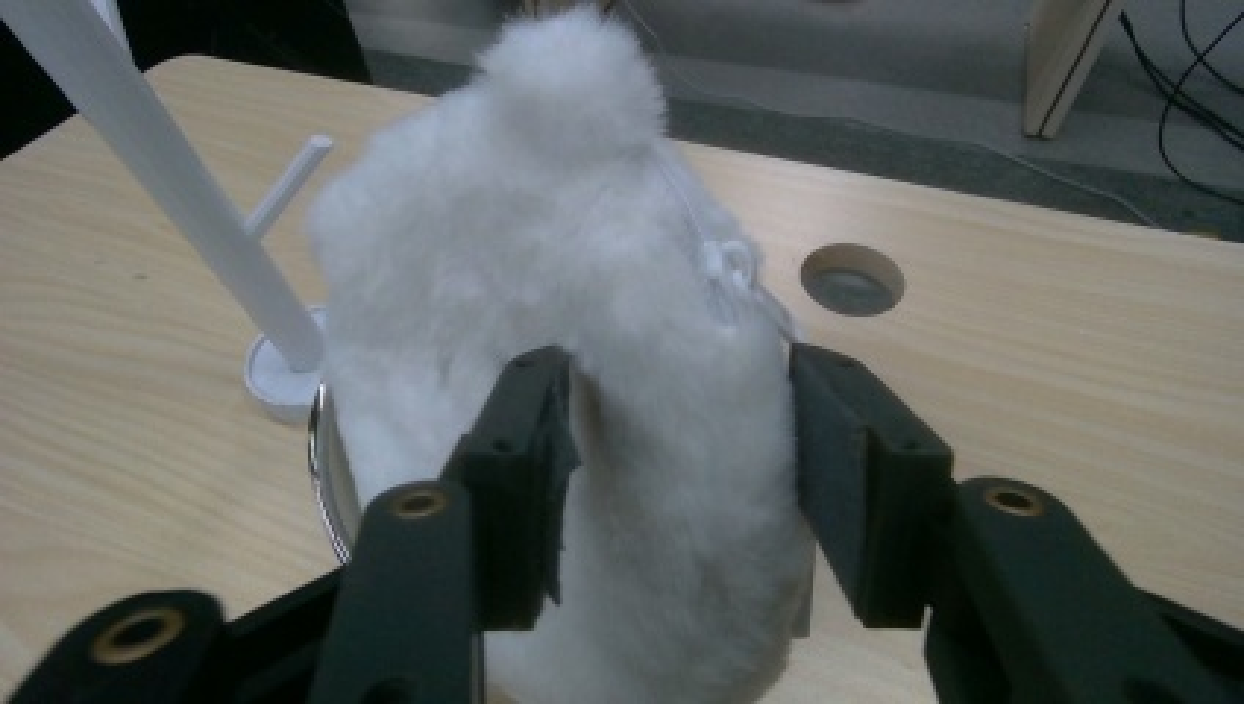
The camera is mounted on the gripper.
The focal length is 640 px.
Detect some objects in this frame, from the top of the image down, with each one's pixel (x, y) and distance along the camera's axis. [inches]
- white desk lamp: [80, 45]; 6.8 in
- black cable: [1175, 95]; 55.2 in

